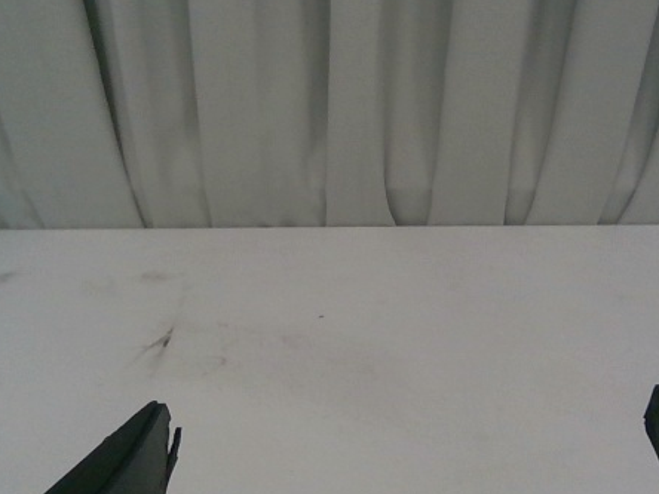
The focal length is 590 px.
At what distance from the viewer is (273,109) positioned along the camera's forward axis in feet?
2.042

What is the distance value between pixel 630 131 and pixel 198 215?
49.2 centimetres

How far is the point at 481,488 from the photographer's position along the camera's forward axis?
398mm

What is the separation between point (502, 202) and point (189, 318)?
1.202 feet

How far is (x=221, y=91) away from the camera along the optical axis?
60.7 centimetres

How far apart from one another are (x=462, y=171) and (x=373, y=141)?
0.106 metres

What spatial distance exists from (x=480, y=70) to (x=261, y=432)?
16.04 inches

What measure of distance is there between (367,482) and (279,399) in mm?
108

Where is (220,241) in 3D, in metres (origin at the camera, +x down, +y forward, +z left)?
(-0.007, 0.715, 0.131)

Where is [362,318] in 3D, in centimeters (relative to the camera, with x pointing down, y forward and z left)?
(7.1, 58.5, -3.3)

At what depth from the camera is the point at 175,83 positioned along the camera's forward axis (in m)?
0.620

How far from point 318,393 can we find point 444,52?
360mm

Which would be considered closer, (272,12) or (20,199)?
(272,12)

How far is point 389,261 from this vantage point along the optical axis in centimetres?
67.5

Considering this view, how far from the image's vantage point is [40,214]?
67.8cm

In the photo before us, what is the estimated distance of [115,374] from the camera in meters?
0.511

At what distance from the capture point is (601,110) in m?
0.613

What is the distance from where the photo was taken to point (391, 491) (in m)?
0.397

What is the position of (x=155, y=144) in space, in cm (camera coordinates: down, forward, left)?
(-11.1, 64.8, 18.9)
